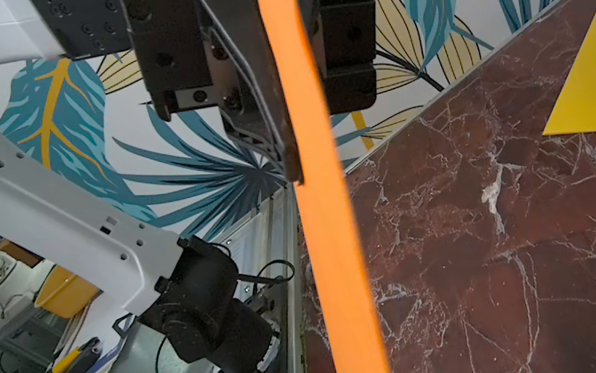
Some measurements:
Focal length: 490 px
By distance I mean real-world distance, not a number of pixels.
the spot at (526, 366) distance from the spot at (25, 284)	130.8 centimetres
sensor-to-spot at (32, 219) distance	45.0 centimetres
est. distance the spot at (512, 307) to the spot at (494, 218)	9.8 centimetres
